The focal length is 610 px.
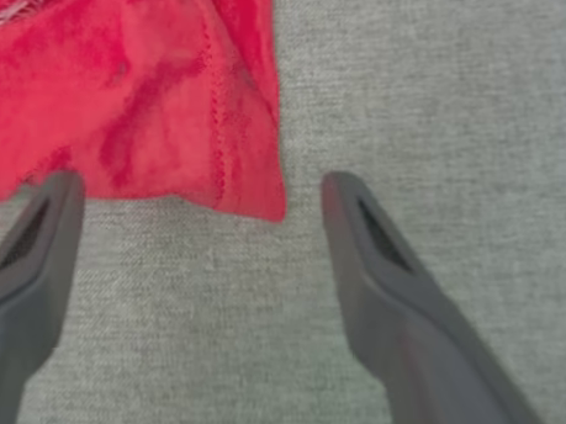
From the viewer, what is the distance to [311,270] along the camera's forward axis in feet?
0.513

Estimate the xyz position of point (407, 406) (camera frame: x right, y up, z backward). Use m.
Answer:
(0.015, -0.023, -0.078)

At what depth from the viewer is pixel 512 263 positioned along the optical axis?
6.24 inches

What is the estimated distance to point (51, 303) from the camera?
83 millimetres

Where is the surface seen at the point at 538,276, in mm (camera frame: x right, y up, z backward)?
(61, -15, -159)

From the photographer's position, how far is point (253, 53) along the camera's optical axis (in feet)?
0.506

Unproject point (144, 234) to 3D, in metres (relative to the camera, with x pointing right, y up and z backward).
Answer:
(-0.036, -0.006, -0.155)

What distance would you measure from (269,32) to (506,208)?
0.074m

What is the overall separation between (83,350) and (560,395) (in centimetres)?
11.7

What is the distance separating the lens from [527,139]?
0.523ft

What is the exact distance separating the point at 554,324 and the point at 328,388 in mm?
56

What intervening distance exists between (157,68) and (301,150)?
4.3cm

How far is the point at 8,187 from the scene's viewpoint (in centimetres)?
14.3

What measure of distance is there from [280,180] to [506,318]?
0.209ft

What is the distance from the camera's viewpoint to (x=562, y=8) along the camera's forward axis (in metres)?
0.162

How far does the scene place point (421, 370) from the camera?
0.077 meters

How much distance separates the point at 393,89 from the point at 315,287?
54 millimetres

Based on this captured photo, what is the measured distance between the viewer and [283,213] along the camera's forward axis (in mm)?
155
